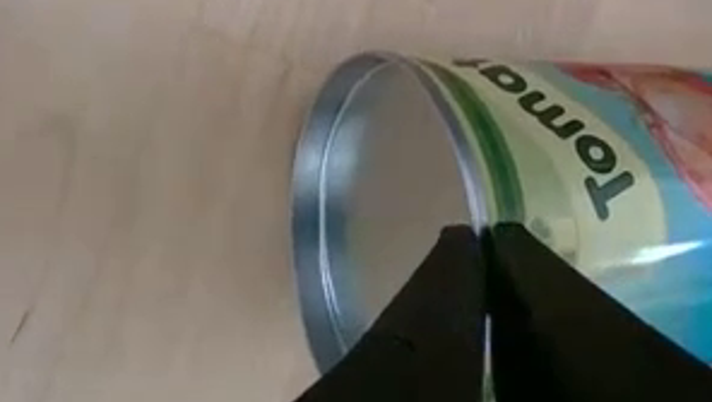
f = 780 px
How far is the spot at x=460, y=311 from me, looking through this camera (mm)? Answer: roughly 78 millimetres
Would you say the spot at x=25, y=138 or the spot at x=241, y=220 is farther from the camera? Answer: the spot at x=241, y=220
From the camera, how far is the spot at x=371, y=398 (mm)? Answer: roughly 63 millimetres
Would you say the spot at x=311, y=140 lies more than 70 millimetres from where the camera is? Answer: yes
